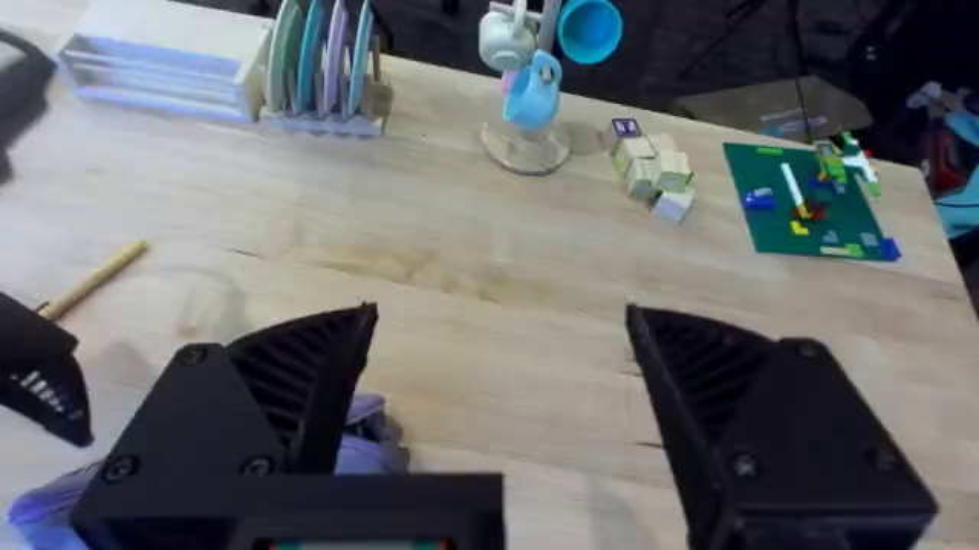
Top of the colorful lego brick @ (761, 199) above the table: 0.019 m
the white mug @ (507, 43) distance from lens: 0.509 m
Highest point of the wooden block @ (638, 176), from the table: 0.031 m
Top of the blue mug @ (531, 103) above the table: 0.134 m
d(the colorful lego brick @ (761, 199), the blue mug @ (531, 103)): 0.290 m
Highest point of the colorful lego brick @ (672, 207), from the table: 0.030 m
